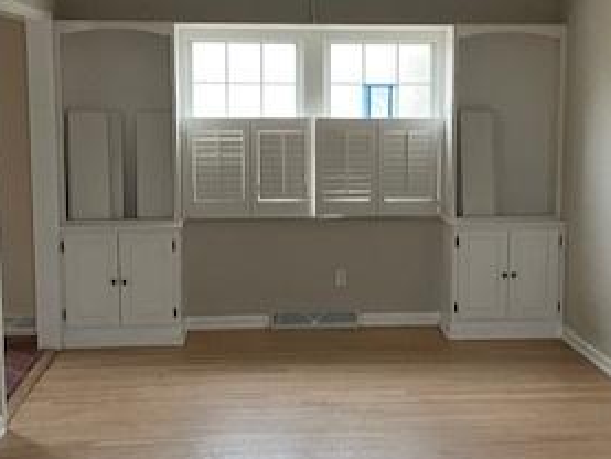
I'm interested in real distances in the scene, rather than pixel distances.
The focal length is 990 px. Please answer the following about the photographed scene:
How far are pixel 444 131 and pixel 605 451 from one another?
2.85m

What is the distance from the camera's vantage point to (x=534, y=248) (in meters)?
6.73

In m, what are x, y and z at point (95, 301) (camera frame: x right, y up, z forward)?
(-1.38, -0.48, 6.61)

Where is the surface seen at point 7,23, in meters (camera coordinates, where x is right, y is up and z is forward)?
(-2.04, 1.42, 6.92)

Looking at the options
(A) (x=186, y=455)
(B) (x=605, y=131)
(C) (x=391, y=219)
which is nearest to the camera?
(A) (x=186, y=455)

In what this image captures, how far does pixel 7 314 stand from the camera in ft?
23.2

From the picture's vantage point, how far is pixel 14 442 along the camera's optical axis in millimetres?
4812

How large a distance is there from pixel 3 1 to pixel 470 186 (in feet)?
10.7

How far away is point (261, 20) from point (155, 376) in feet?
8.19

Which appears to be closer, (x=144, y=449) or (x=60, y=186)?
(x=144, y=449)

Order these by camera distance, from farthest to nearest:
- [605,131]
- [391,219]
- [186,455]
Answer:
[391,219], [605,131], [186,455]

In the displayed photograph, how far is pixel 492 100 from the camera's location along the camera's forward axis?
688 cm

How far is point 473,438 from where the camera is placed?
477cm

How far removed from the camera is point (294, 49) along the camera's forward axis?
688 centimetres

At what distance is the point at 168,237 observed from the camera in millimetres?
6612

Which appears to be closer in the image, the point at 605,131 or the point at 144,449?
the point at 144,449

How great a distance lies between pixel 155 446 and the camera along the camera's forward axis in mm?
4707

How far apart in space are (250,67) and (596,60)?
91.7 inches

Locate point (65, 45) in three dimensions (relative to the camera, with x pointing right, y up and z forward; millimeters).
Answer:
(-1595, 1224, 6679)

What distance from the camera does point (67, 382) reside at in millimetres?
5819

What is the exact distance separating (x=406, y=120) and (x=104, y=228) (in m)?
2.16

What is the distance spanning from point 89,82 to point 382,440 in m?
3.36
